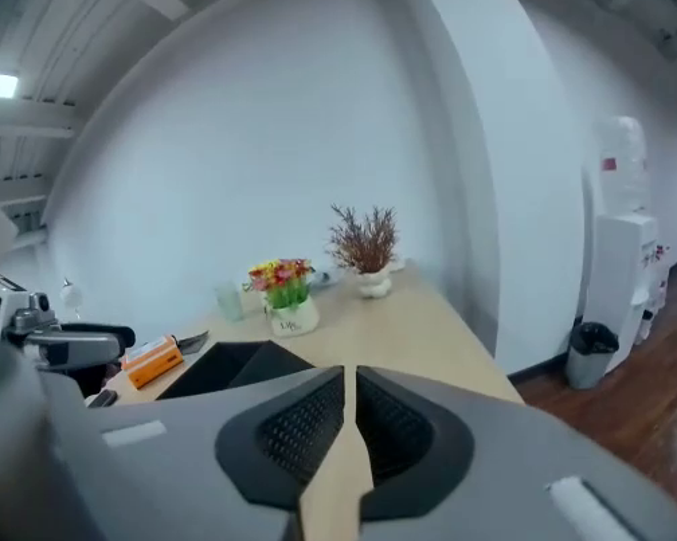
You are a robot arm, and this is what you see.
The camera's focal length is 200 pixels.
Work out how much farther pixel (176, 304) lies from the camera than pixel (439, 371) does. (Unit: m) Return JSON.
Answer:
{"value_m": 0.982}
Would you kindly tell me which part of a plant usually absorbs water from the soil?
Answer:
The roots
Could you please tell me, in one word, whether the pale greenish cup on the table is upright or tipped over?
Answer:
Upright
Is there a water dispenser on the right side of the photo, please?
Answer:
Yes, a white water dispenser stands on the right side.
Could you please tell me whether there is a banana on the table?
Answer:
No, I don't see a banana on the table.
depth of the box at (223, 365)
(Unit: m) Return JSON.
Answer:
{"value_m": 0.317}
